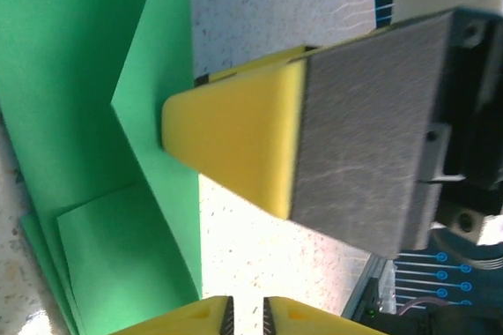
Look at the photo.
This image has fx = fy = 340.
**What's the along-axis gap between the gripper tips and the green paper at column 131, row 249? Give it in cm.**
2.4

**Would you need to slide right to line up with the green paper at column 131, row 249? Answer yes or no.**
No

